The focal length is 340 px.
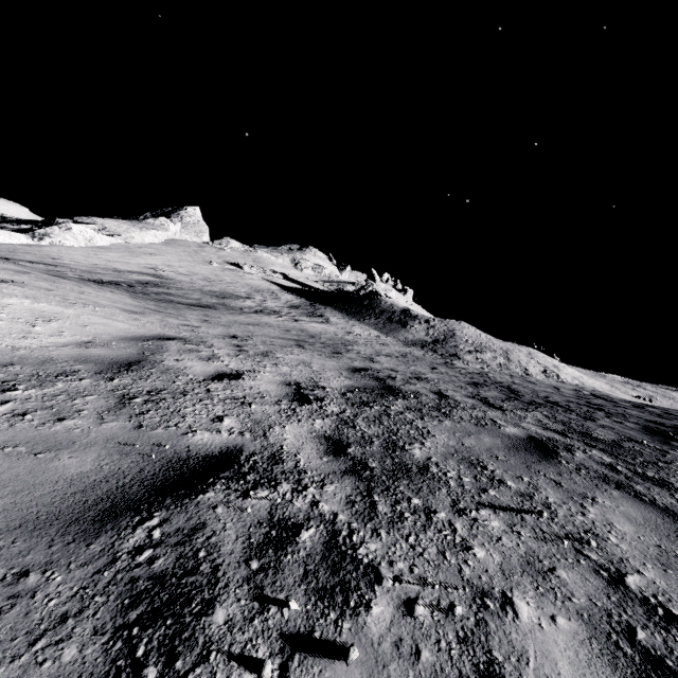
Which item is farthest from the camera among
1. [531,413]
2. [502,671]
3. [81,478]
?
[531,413]

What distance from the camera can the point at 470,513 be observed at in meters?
2.45

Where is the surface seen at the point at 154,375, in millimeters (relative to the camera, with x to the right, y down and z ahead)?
(-2107, 417, 3863)

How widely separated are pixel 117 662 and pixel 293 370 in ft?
15.9

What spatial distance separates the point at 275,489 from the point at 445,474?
1.58 m

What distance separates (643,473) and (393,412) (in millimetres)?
2995

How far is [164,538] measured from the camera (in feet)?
5.45

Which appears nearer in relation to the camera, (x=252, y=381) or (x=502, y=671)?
(x=502, y=671)

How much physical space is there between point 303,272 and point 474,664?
51.1 meters

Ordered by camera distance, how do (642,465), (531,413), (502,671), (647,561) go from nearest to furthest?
(502,671)
(647,561)
(642,465)
(531,413)

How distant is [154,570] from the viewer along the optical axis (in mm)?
1484

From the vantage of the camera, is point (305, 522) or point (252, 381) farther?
point (252, 381)

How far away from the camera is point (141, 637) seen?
1218 mm

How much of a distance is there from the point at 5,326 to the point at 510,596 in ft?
18.7

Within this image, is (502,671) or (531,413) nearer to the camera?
(502,671)

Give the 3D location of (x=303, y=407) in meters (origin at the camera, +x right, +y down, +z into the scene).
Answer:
(-0.43, 0.83, 4.11)

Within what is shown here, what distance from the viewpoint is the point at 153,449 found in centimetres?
240

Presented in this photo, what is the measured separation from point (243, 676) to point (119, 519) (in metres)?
1.00

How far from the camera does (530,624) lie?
1582mm

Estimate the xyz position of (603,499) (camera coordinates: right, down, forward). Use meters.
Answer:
(2.38, 1.44, 3.05)

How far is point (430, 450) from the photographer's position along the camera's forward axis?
11.6ft

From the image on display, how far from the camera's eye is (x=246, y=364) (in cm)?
540

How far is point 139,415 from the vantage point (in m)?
2.85
